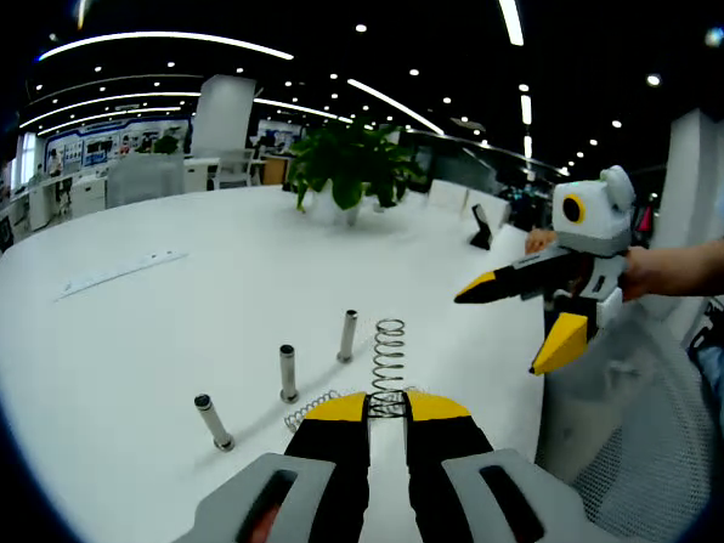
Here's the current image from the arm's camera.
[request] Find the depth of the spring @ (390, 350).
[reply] 11.3 in
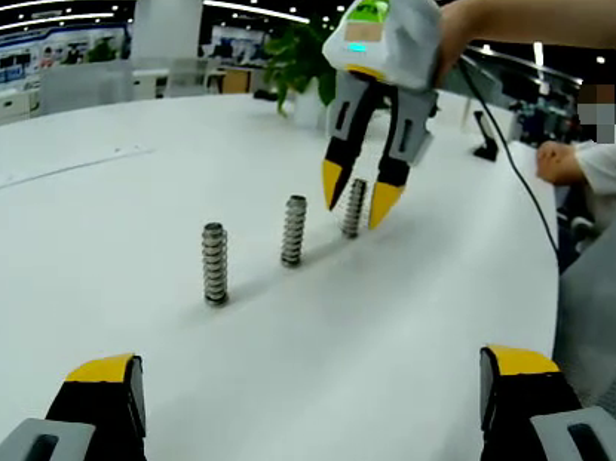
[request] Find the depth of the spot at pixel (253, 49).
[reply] 212.4 in
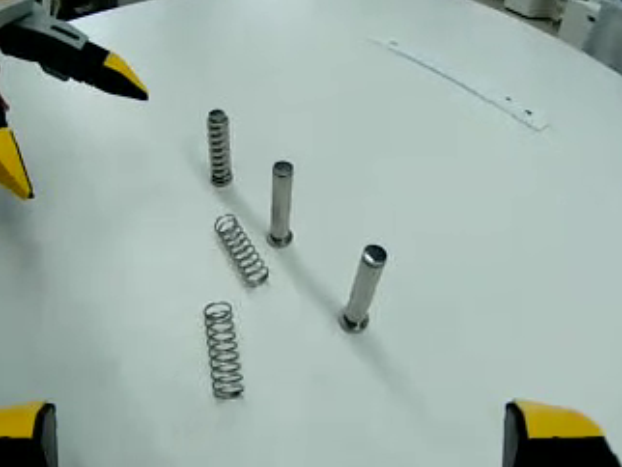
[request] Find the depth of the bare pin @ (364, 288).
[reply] 8.0 in
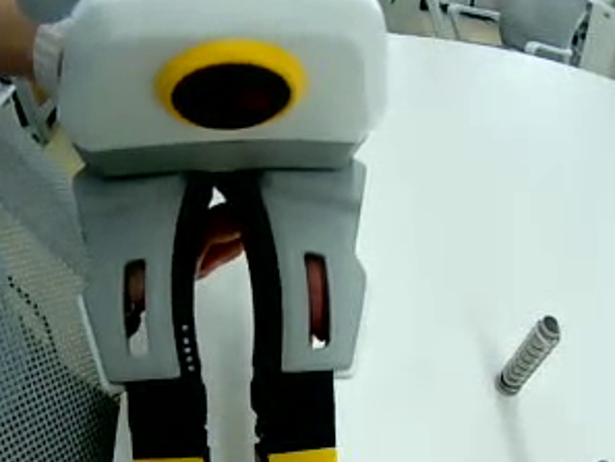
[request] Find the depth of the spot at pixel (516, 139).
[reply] 18.0 in
